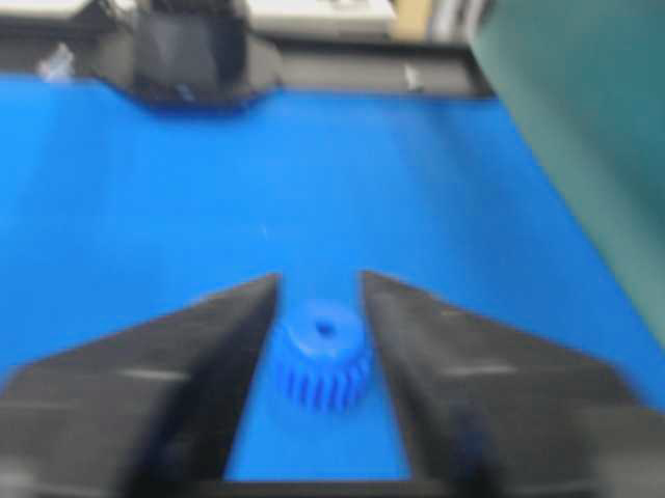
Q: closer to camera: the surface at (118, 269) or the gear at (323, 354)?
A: gear at (323, 354)
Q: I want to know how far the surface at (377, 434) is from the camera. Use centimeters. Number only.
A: 41.2
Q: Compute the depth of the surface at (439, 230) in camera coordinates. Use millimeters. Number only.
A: 589
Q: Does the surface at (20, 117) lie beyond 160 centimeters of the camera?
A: no
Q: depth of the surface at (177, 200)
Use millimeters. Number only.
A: 582
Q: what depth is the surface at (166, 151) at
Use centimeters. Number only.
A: 64.0
